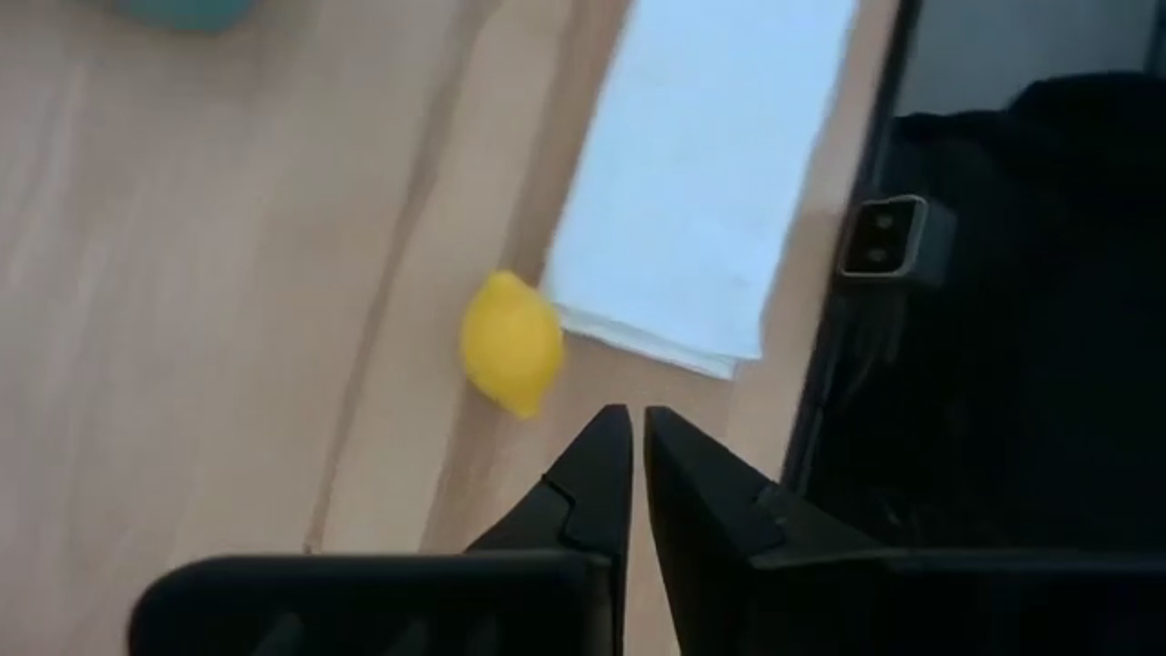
- width across the yellow lemon @ 512,334: 0.043 meters.
